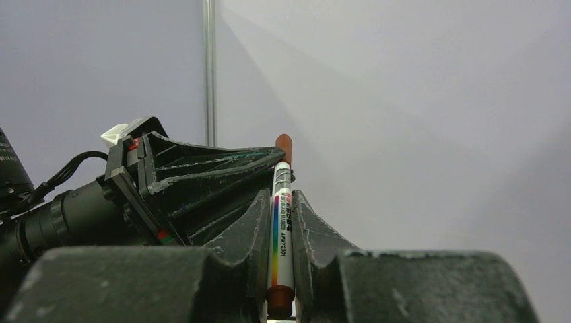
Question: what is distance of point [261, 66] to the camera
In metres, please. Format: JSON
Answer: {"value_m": 0.907}

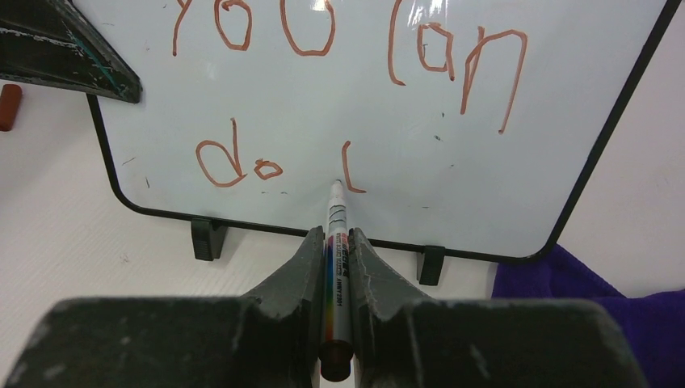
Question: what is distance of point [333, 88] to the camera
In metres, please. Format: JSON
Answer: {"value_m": 0.185}

